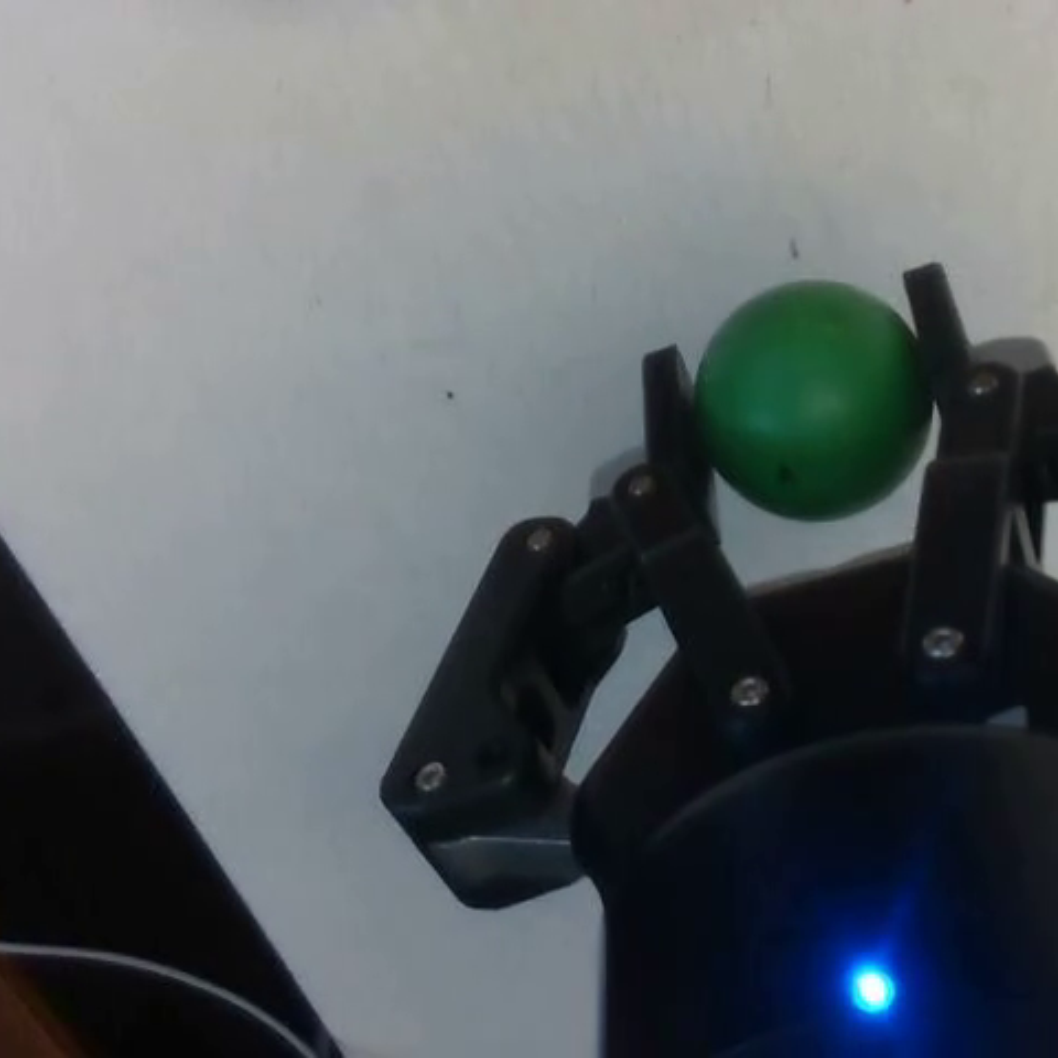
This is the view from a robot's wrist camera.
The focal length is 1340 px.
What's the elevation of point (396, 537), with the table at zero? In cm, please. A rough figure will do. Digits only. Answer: 0
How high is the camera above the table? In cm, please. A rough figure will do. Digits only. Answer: 34
